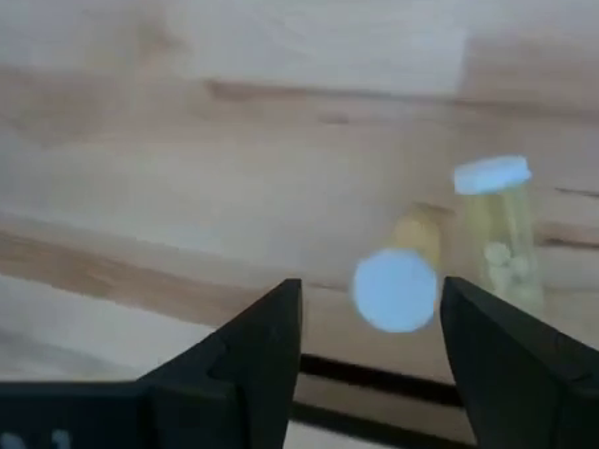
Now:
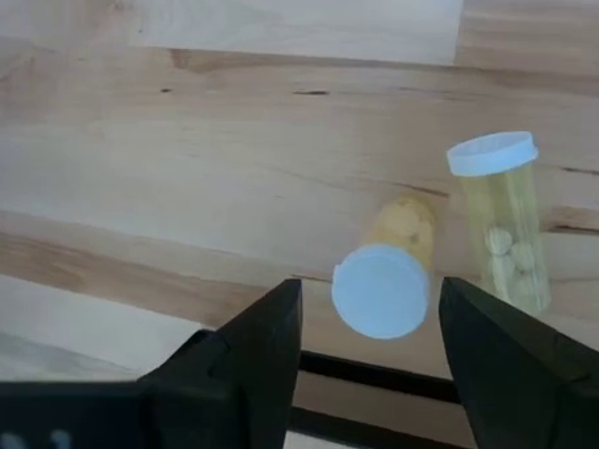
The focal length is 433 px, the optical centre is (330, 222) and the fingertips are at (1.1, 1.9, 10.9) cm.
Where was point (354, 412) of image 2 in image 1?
[364, 412]
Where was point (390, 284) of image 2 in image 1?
[402, 279]
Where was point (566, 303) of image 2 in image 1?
[558, 311]
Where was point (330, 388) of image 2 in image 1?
[342, 391]
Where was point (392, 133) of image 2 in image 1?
[405, 155]
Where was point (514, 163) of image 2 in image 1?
[511, 183]
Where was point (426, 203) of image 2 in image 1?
[433, 219]
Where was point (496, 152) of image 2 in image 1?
[495, 173]
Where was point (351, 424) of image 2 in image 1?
[361, 421]
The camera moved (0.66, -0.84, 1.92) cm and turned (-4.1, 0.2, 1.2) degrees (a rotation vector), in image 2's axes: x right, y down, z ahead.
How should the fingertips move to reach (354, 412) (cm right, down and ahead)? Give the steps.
Same point in image 1: (364, 412)
Lens distortion: small
With the camera's turn undone = (364, 412) rotated by (4.1, -0.2, -1.2) degrees = (365, 375)
Shift in y = 375 - 412 = -37 px
Pixels from centre = 375 - 222 = 153 px
Depth = (focal length · move down - pixels from centre · move ahead) / shift = (433 · (-0.84) - 153 · 1.92) / (-37) = (-363.72 - 293.76) / (-37) = -657.48 / (-37) = 17.8 cm
Right of the camera = (x - centre x) · depth / focal length = (354 - 330) · 17.8 / 433 = 1.0 cm
Down from the camera = (y - centre y) · depth / focal length = (412 - 222) · 17.8 / 433 = 7.8 cm
From the fingertips = (right, down, depth) - fingertips = (1.0, 7.8, 17.8) - (1.1, 1.9, 10.9) = (-0.1, 5.9, 6.9) cm
Would the fingertips close on that exact spot? no
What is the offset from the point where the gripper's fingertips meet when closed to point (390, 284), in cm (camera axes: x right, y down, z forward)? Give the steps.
Same point in image 1: (402, 279)
Lens distortion: small
With the camera's turn undone = (402, 279) rotated by (4.1, -0.2, -1.2) degrees = (401, 246)
Shift in y = 246 - 284 = -38 px
Pixels from centre = 246 - 222 = 24 px
Depth = (focal length · move down - pixels from centre · move ahead) / shift = (433 · (-0.84) - 24 · 1.92) / (-38) = (-363.72 - 46.08) / (-38) = -409.8 / (-38) = 10.8 cm
Right of the camera = (x - centre x) · depth / focal length = (390 - 330) · 10.8 / 433 = 1.5 cm
Down from the camera = (y - centre y) · depth / focal length = (284 - 222) · 10.8 / 433 = 1.5 cm
From the fingertips = (right, down, depth) - fingertips = (1.5, 1.5, 10.8) - (1.1, 1.9, 10.9) = (0.4, -0.4, -0.1) cm
Would the fingertips close on that exact spot? yes
